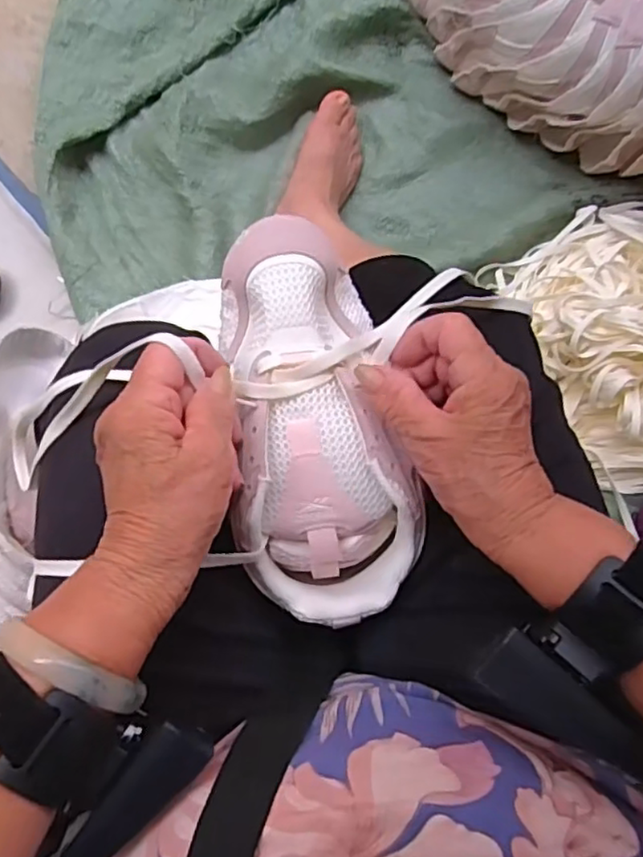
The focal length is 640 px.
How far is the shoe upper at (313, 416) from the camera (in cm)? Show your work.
Edge pixels: (306, 219), (332, 627)
True size ≈ 22.8 cm
Size in pixels = √((332 - 306)² + (627 - 219)²) = 409 px
Depth = focal length × true size / size in pixels = 640 × 22.8 / 409 = 35.7 cm
